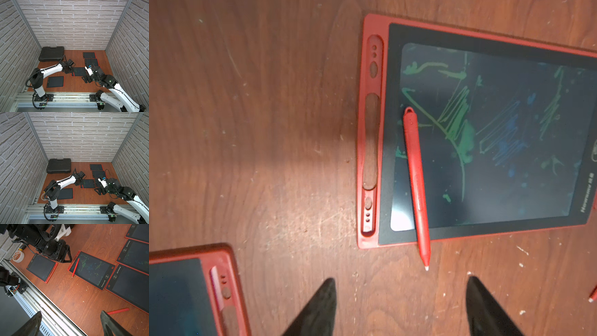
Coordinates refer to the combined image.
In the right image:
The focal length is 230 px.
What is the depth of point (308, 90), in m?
0.136
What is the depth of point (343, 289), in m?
0.174
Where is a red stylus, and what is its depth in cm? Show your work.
Position in the image: (415, 183)
Opposite edges: (408, 107), (426, 269)
Apparent size = √((426 - 408)² + (269 - 107)²) = 163 px
Real size ≈ 11.6 cm
Depth = focal length · real size / apparent size = 230 · 11.6 / 163 = 16.4 cm
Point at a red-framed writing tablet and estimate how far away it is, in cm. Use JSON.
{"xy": [506, 137], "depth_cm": 17.6}
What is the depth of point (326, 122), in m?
0.143
